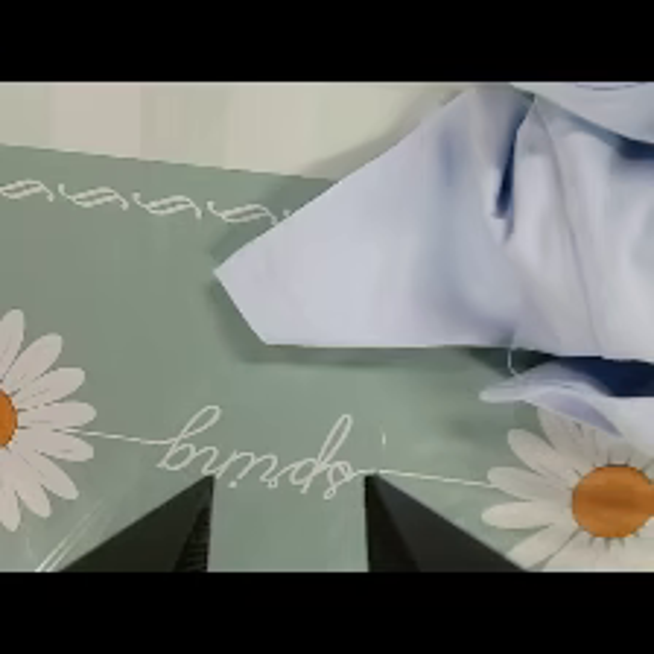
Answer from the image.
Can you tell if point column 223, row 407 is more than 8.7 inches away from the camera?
yes

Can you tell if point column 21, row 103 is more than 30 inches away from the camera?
no

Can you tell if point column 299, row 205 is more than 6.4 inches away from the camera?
yes

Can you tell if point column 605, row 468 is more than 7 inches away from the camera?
yes

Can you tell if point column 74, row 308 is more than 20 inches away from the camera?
no

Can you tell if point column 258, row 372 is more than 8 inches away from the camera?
yes

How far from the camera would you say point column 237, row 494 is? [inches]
13.9 inches

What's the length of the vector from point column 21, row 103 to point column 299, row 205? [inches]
5.5 inches

